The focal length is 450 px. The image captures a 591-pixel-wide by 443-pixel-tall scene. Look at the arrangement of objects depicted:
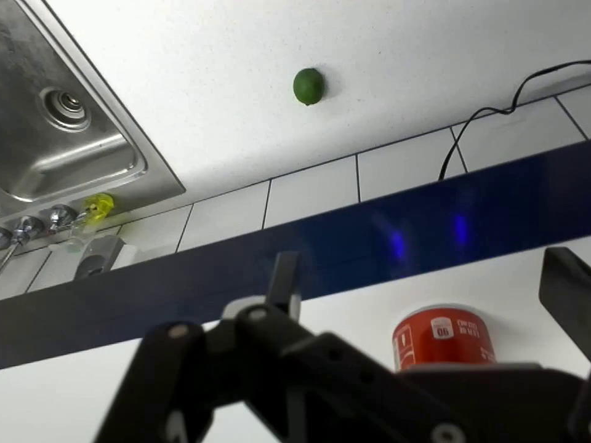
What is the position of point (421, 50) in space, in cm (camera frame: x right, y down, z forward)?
(22.9, -31.1, 79.5)

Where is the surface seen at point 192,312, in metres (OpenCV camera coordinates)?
(-0.065, 0.058, 0.295)

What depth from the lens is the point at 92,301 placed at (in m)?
0.35

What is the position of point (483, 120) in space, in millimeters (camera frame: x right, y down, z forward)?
(379, -204, 872)

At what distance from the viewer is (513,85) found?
82.7 centimetres

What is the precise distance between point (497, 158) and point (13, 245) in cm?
114.8

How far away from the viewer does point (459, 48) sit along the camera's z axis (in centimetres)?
78.7

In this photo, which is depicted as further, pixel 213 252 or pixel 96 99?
pixel 96 99

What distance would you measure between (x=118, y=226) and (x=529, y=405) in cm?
116.6

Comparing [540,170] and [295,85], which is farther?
[295,85]

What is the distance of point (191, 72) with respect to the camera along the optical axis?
2.816ft

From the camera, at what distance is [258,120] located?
3.015ft

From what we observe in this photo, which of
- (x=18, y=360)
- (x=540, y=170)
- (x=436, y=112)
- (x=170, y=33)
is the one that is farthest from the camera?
(x=436, y=112)

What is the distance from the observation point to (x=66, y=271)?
42.87 inches

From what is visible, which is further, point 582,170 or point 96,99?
point 96,99

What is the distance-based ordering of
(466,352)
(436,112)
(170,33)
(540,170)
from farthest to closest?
1. (436,112)
2. (170,33)
3. (540,170)
4. (466,352)

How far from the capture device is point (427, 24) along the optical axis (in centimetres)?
76.3

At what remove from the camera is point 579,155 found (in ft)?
0.83

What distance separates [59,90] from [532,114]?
3.333 ft

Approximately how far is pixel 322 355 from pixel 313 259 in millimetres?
190

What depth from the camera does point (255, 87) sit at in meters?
0.87

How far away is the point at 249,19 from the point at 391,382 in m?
0.81

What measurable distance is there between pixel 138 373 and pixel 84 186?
108.4 cm
